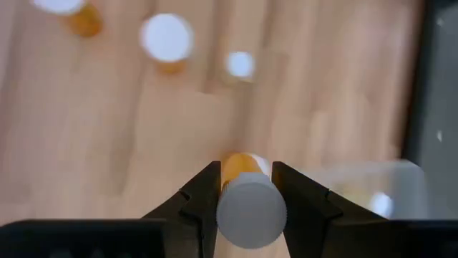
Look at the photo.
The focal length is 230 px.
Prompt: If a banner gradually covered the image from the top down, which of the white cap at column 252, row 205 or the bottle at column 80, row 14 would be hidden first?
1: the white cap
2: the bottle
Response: 2

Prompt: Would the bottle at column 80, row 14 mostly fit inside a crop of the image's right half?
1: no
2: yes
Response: 1

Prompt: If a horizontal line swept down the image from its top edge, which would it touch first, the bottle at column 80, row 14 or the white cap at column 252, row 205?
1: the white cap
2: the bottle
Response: 2

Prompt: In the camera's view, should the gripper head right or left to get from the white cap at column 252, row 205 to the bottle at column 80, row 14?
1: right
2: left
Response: 2

